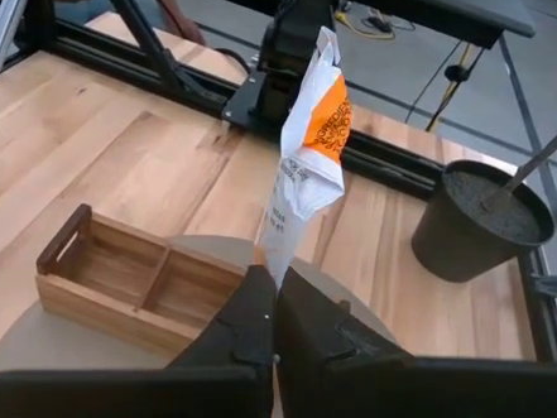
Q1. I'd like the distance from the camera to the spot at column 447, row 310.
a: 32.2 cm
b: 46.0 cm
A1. b: 46.0 cm

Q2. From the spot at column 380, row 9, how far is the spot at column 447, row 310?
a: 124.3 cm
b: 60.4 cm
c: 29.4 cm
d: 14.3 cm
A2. b: 60.4 cm

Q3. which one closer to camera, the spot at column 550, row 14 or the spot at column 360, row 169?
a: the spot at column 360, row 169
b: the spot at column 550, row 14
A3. a: the spot at column 360, row 169

